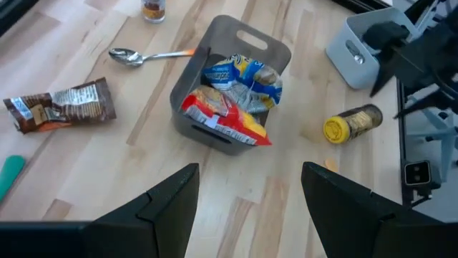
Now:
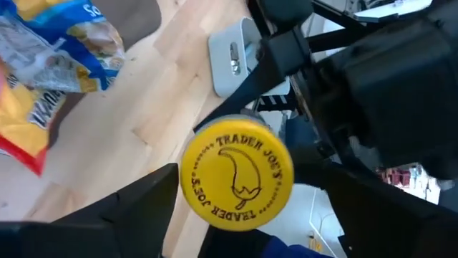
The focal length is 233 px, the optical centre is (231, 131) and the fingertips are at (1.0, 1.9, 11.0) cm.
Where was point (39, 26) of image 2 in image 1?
[244, 80]
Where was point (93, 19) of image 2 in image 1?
[260, 67]
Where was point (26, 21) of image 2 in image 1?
[240, 79]
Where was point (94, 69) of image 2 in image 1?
[270, 92]
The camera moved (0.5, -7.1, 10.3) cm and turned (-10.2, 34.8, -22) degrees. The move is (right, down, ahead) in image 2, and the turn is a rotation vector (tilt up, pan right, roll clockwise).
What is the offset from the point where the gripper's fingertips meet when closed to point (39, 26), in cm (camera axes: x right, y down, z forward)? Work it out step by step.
In image 1: (244, 80)
Lens distortion: small
Corrected for the turn = (244, 80) rotated by (10.2, -34.8, 22) degrees = (121, 3)
Disparity in x = 121 - 39 = 82 px
Pixels from centre = 121 - 231 = -110 px
Depth = (focal length * move right - pixels from centre * move ahead) / disparity = (233 * 0.5 - (-110) * 10.3) / 82 = (116.5 - (-1133)) / 82 = 1249.5 / 82 = 15.2 cm
Right of the camera ≈ -12.7 cm
Down from the camera ≈ -6.9 cm
Offset = (right, down, depth) - fingertips = (-12.7, -6.9, 15.2) - (1.0, 1.9, 11.0) = (-13.7, -8.8, 4.2) cm
Would closing now pinch that exact spot? no
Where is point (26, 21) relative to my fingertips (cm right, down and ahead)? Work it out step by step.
In image 1: (240, 79)
Lens distortion: small
Corrected for the turn = (240, 79) rotated by (10.2, -34.8, 22) degrees = (117, -1)
Disparity in x = 117 - 26 = 91 px
Pixels from centre = 117 - 231 = -114 px
Depth = (focal length * move right - pixels from centre * move ahead) / disparity = (233 * 0.5 - (-114) * 10.3) / 91 = (116.5 - (-1174.2)) / 91 = 1290.7 / 91 = 14.2 cm
Right of the camera ≈ -12.7 cm
Down from the camera ≈ -6.8 cm
Offset = (right, down, depth) - fingertips = (-12.7, -6.8, 14.2) - (1.0, 1.9, 11.0) = (-13.7, -8.7, 3.2) cm
Would closing now pinch that exact spot? no
